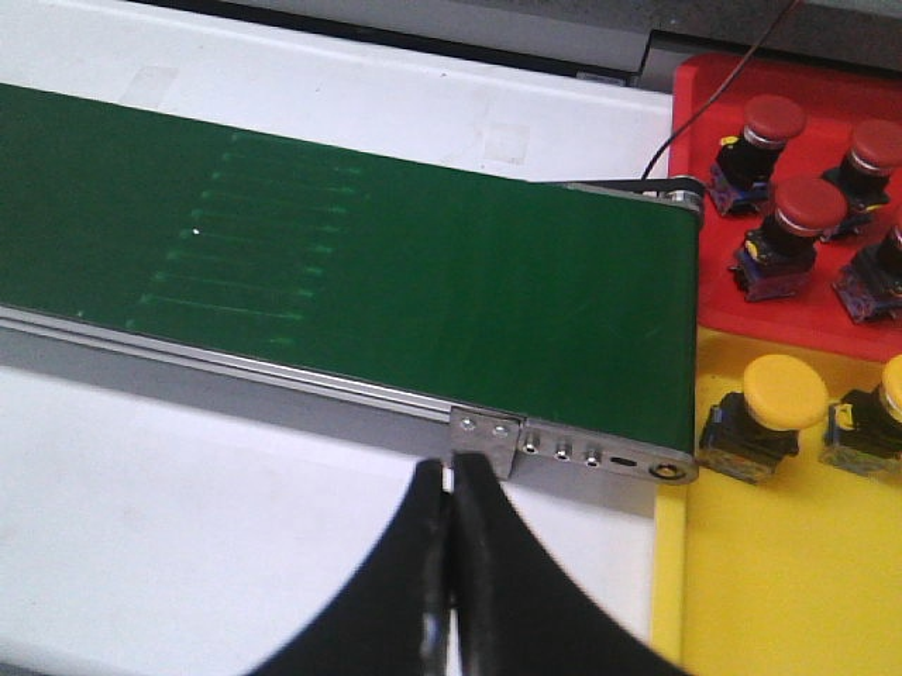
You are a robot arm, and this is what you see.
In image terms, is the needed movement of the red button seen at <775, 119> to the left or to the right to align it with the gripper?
Left.
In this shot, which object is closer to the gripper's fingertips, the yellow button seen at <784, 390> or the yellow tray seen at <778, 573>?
The yellow button.
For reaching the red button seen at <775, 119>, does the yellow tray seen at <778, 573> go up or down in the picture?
Up.
